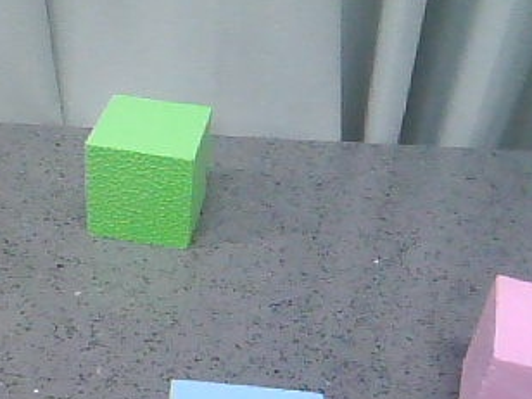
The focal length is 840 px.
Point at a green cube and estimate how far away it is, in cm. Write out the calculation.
Position in the image: (147, 149)
Edge pixels: (137, 240), (155, 101)
Size in pixels = √((155 − 137)² + (240 − 101)²) = 140 px
True size ≈ 8.1 cm
Distance from the camera = focal length × true size ÷ size in pixels = 840 × 8.1 ÷ 140 = 48.6 cm
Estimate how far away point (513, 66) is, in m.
0.60
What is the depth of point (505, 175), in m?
0.58
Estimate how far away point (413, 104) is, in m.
0.61
